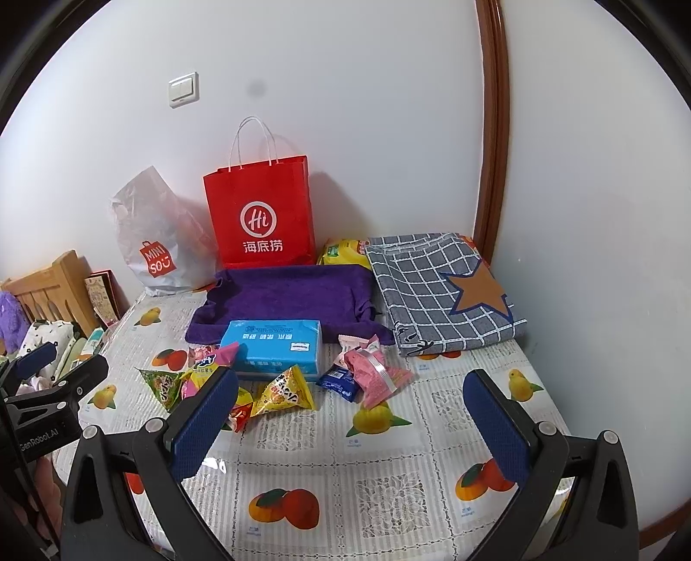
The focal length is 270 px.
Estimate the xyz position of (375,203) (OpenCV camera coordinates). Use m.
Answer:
(0.064, -0.232, 0.660)

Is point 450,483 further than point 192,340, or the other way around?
point 192,340

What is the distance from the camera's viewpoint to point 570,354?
1.266 ft

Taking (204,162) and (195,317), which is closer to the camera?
(195,317)

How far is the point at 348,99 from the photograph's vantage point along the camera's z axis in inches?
19.94

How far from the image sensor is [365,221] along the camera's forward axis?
0.685 m

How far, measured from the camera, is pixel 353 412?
1.116 ft

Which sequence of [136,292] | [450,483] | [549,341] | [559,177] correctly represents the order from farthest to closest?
[136,292] > [549,341] > [559,177] > [450,483]

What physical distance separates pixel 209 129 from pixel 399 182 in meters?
0.512

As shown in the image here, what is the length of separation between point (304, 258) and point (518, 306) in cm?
54.2

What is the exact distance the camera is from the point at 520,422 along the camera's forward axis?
0.219 feet

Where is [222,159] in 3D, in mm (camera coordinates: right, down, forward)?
(-326, -340, 556)

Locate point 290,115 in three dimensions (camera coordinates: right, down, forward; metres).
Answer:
(-0.143, -0.422, 0.518)

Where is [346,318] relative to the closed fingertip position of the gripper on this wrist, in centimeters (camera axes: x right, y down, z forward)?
(-0.9, 1.0, 36.2)

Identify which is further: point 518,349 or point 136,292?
point 136,292

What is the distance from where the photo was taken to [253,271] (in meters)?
0.598

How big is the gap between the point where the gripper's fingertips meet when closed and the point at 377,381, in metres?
0.226

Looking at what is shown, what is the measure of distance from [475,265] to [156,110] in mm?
923

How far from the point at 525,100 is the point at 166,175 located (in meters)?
0.939

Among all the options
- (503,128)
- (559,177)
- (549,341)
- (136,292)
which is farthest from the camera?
(136,292)

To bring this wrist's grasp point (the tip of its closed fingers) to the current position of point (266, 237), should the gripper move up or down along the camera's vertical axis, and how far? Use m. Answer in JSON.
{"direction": "up", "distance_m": 0.162}

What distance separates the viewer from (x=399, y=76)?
1.563 feet

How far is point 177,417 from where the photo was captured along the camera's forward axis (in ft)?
0.222

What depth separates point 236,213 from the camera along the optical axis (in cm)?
52.9

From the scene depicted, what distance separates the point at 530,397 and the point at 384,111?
2.186 ft

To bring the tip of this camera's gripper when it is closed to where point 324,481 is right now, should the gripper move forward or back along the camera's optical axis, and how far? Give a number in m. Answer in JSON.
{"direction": "forward", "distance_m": 0.127}

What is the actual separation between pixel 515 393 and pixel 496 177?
0.538 m
